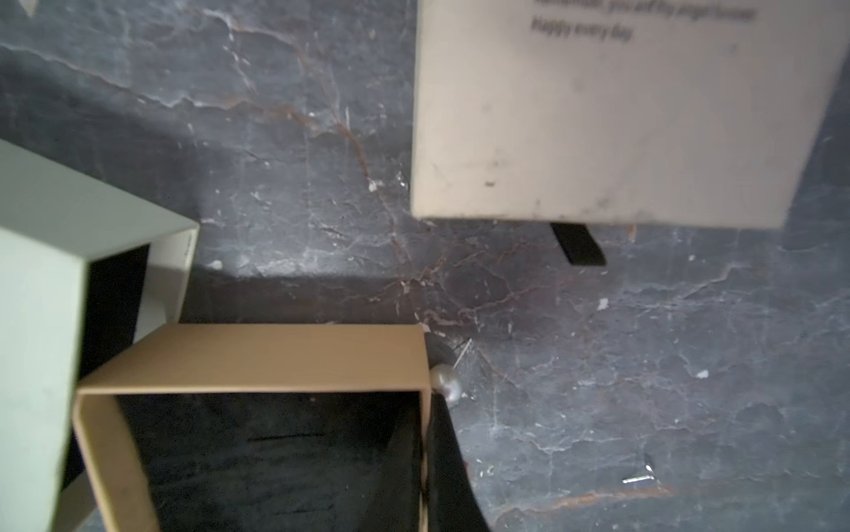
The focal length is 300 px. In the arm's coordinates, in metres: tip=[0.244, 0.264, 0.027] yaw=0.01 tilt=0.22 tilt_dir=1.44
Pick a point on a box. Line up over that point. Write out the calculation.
Box: at (190, 359)
Going straight down, the gripper lands at: (418, 388)
Gap right in the picture: about -0.065 m
Gap up in the picture: about 0.026 m
Picture right, in the arm's axes = (cos(yaw), sin(yaw)) = (cos(0.01), sin(0.01)) = (1.000, 0.010)
Picture up, in the arm's axes = (-sin(yaw), cos(yaw)) = (-0.010, 1.000)
Move = gap right * picture right + gap up * picture up = -0.065 * (1.000, 0.010) + 0.026 * (-0.010, 1.000) = (-0.065, 0.025) m
Target = tip + move = (0.244, 0.264) + (-0.065, 0.025) = (0.179, 0.289) m
Distance to move = sqrt((-0.065)^2 + 0.025^2) = 0.070 m
Lined up already (within 0.02 m)? 0.070 >= 0.02, so no
